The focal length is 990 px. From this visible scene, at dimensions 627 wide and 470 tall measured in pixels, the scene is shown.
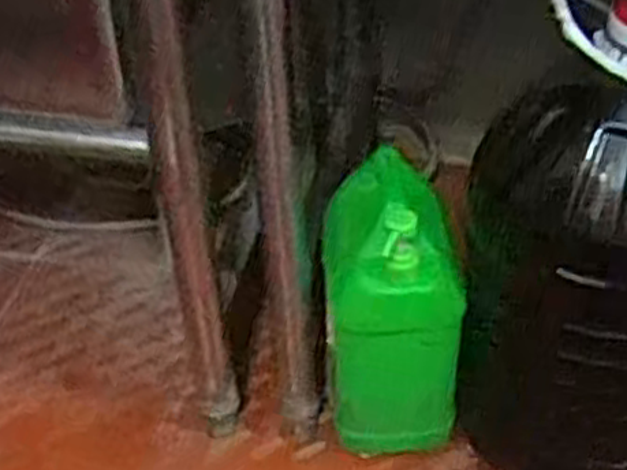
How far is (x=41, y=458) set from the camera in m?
1.07

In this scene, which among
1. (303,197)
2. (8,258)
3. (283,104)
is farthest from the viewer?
(8,258)

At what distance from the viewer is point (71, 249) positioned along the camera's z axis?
127.7cm

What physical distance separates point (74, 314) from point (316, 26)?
0.48 meters

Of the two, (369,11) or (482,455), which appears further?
(482,455)

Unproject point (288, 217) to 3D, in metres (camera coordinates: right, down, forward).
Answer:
(-0.022, -0.015, 0.889)

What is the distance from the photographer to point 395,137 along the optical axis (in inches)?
47.74

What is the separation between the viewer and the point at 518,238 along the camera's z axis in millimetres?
831

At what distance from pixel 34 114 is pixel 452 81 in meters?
0.39

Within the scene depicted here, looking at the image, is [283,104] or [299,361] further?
[299,361]

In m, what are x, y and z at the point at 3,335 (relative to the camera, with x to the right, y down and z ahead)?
(-0.359, 0.117, 1.184)

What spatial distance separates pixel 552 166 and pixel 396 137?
1.448 ft

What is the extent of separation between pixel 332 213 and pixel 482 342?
19.7 centimetres

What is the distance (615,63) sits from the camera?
27.52 inches

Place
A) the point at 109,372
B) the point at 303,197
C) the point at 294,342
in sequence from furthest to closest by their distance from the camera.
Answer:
the point at 109,372, the point at 294,342, the point at 303,197

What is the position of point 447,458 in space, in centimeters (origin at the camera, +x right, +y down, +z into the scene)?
(14.1, 23.6, 102.9)

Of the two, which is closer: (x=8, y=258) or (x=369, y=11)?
(x=369, y=11)

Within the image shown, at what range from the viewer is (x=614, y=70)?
0.70 metres

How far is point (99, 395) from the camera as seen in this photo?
1.11 metres

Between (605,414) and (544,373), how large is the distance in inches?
3.67

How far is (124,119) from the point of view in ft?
2.79

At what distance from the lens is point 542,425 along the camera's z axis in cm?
99.0

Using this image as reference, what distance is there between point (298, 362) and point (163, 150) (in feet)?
1.00
